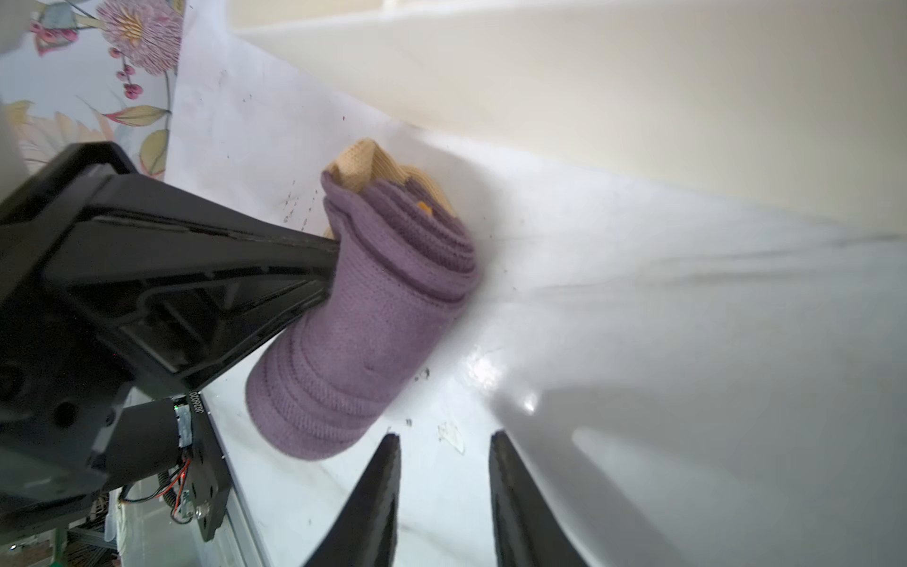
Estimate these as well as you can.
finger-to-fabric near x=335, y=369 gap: 4.1 cm
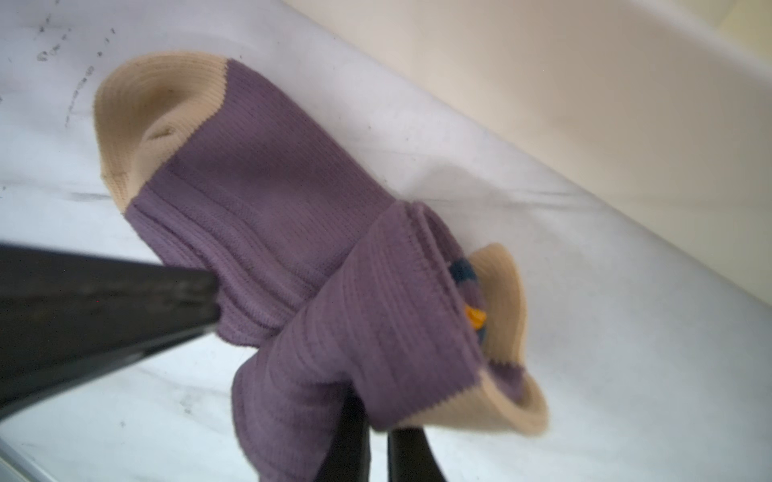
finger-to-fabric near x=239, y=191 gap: 8.3 cm
